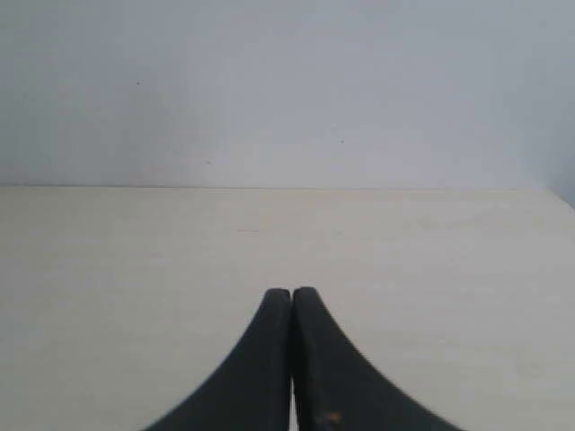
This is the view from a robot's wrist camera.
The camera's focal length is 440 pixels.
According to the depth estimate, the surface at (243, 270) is 48.4 cm from the camera.
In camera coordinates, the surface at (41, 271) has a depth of 47.8 cm.
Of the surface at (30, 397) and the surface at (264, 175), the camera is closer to the surface at (30, 397).
